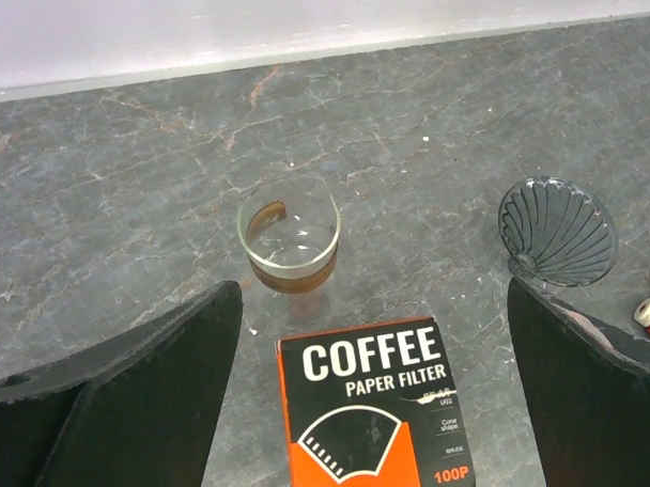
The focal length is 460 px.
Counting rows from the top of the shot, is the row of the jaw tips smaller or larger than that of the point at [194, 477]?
smaller
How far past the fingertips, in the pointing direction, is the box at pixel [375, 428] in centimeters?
2.5
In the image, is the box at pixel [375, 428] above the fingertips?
no
